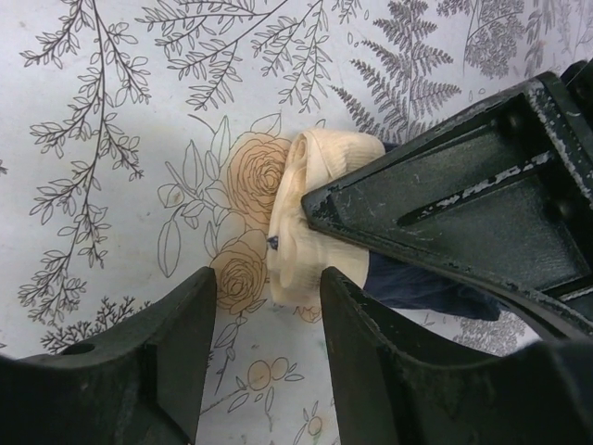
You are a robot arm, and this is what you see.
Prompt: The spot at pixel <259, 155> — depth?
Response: About 16.2cm from the camera.

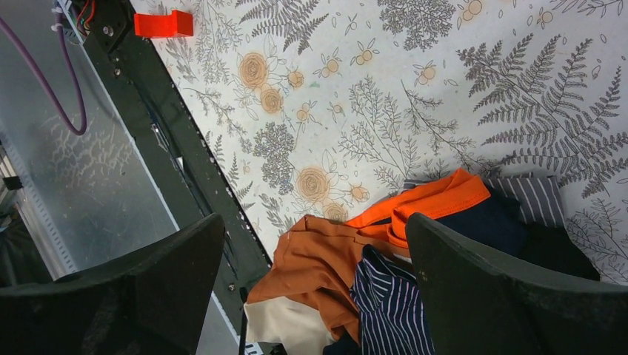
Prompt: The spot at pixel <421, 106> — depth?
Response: About 29.4cm from the camera.

